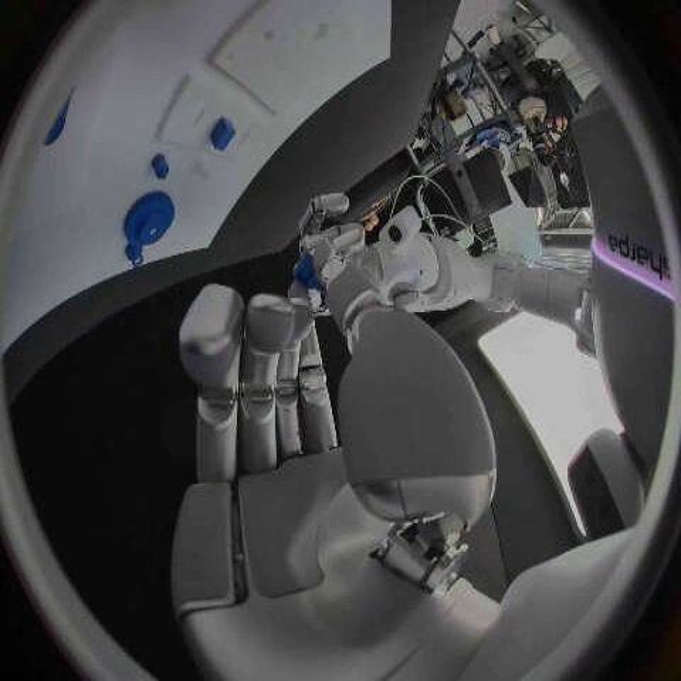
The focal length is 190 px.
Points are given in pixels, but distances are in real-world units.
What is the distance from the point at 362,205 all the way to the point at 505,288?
1316 millimetres

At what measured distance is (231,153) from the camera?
16.5 cm

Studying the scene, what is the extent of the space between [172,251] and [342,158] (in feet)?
1.24

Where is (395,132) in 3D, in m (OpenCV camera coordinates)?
(0.151, -0.421, 0.360)

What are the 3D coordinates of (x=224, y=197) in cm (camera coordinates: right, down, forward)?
(-16.6, -17.1, 22.8)

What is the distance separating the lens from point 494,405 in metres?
1.45

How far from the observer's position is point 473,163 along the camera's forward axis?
0.76m

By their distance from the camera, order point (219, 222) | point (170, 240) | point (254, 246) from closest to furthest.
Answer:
1. point (170, 240)
2. point (219, 222)
3. point (254, 246)

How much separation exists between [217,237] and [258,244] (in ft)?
0.70

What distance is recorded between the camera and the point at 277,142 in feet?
0.67

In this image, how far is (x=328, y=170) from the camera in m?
0.39

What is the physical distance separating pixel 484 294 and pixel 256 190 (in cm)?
48.4

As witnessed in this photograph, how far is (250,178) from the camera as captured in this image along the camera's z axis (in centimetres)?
23.3

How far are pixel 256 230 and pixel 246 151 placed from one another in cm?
25.5

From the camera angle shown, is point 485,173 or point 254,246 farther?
point 485,173

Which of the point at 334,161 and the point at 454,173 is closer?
the point at 334,161

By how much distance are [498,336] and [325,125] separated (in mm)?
2452

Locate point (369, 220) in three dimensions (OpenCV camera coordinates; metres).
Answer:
(0.398, -1.118, 2.038)

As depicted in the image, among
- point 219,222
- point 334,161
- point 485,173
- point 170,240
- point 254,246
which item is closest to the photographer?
point 170,240

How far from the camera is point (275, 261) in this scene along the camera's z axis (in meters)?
1.29

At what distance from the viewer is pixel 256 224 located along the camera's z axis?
39.2 cm

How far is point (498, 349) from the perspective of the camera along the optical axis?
164.8 centimetres

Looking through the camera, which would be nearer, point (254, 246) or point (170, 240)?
point (170, 240)
